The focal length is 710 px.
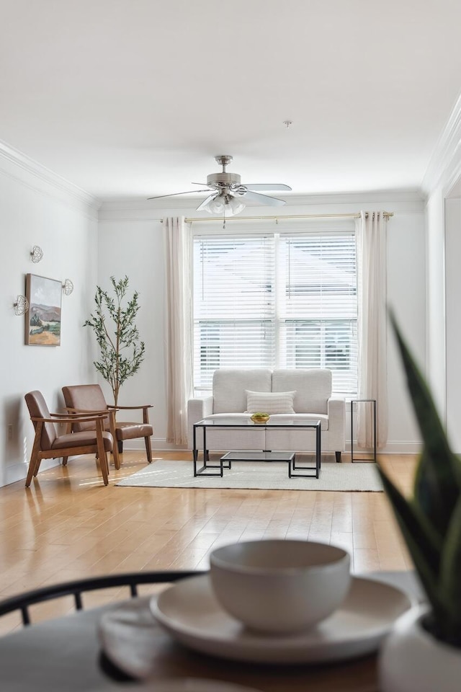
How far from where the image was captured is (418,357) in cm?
842

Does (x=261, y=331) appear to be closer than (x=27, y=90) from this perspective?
No

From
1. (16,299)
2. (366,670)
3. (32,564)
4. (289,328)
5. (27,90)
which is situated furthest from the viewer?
(289,328)

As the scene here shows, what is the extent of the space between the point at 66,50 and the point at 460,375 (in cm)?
445

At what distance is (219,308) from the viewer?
8727mm

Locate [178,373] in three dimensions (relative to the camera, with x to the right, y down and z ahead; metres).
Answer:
(-0.63, 0.33, 8.48)

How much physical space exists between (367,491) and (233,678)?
17.9 ft

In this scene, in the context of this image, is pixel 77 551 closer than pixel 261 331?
Yes

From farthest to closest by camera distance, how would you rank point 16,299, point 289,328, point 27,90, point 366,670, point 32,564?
point 289,328 > point 16,299 > point 27,90 > point 32,564 > point 366,670

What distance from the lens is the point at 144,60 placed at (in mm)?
4535

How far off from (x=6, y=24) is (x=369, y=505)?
4.10 m

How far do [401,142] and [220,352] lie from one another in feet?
11.4

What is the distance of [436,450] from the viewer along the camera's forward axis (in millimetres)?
672

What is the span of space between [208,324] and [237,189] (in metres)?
2.49

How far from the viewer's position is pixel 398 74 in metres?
4.81

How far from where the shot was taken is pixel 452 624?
64 centimetres

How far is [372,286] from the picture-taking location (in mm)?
8227

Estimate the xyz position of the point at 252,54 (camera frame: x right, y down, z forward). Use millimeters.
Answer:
(138, -1828, 4438)

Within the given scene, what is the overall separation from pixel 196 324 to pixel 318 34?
495 centimetres

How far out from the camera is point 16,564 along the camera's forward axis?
12.7ft

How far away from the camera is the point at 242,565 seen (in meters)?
0.92

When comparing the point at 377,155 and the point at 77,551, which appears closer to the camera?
the point at 77,551

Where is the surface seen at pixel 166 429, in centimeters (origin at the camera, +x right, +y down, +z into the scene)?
(-79, 102, 862)
